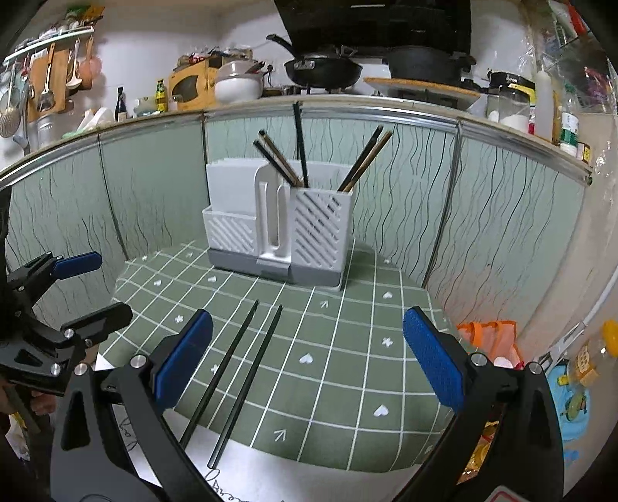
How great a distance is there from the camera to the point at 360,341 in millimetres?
288

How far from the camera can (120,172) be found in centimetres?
57.6

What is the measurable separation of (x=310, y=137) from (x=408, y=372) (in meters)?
0.63

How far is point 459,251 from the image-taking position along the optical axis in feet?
1.80

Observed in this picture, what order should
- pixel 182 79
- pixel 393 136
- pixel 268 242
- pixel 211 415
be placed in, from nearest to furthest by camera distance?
pixel 211 415 < pixel 268 242 < pixel 393 136 < pixel 182 79

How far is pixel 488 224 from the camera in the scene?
47.7cm

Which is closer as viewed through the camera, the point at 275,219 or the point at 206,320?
the point at 206,320

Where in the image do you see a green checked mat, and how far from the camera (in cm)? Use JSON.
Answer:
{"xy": [328, 348], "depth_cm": 27.9}

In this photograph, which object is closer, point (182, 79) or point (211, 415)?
point (211, 415)

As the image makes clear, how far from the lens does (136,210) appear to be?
67.7 centimetres

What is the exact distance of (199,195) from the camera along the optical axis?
93.0 cm

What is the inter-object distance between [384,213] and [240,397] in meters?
0.58

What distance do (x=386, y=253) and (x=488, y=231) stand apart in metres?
0.31

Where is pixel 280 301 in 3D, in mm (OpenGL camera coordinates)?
(-39, -81, -350)

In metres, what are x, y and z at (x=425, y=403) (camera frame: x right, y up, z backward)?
(0.134, -0.177, -0.201)

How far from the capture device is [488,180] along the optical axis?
1.430 feet

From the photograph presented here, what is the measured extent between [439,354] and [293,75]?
40.00 inches

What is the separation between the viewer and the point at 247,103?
0.68 meters

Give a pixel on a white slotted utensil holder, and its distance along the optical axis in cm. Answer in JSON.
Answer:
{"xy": [278, 228], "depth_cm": 34.3}
